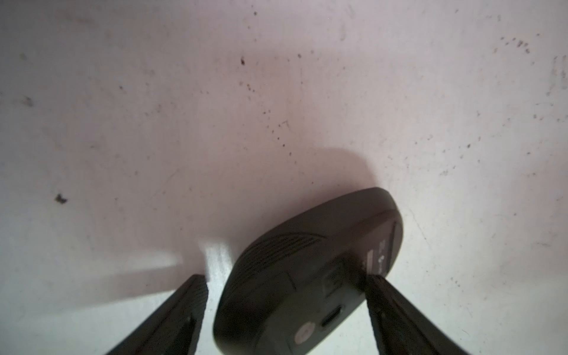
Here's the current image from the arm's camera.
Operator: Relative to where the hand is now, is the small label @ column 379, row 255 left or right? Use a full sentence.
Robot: Relative to the end effector, the small label @ column 379, row 255 falls on the right.
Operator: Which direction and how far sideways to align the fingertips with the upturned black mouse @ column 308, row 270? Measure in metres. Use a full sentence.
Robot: Measured left/right from the fingertips, the upturned black mouse @ column 308, row 270 sits 0.009m to the right.
